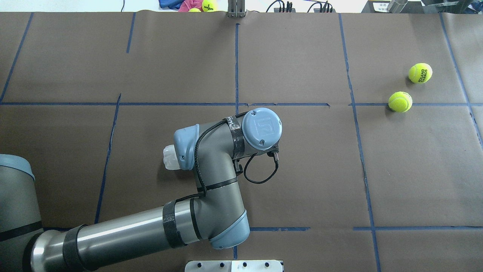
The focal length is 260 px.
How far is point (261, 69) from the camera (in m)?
0.95
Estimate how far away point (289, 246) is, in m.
0.74
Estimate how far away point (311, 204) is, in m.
0.79
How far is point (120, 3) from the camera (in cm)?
119.4
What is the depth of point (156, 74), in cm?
93.6
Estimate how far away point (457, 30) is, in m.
1.02
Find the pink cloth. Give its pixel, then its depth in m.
(187, 5), 1.159 m
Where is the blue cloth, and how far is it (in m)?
(174, 4), 1.171 m
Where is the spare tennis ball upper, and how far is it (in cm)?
(207, 5), 112.4 cm
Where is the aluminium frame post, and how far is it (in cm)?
(236, 8), 99.0 cm
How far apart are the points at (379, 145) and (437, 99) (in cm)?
27.9
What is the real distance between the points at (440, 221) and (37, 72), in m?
1.40
